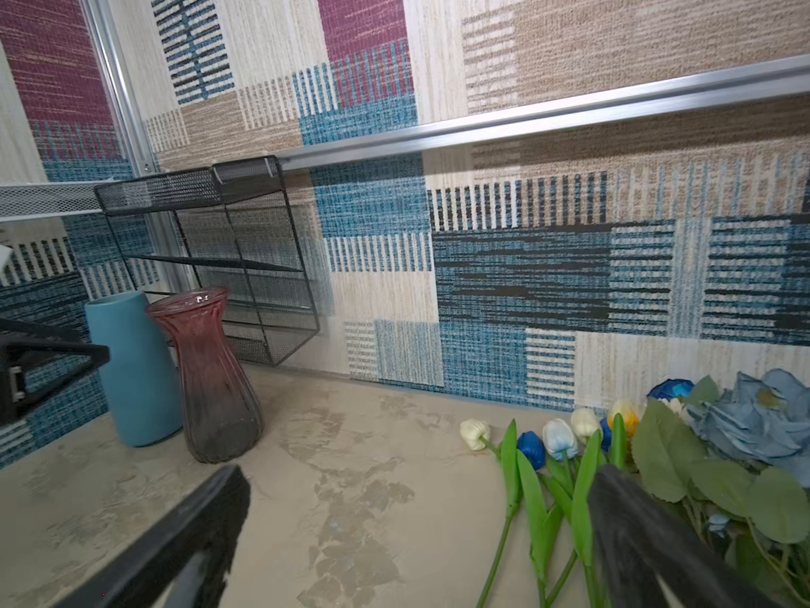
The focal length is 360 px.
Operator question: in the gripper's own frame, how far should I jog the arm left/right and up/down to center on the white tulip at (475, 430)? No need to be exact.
right: 8 cm, down: 27 cm
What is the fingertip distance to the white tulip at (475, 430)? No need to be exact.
39 cm
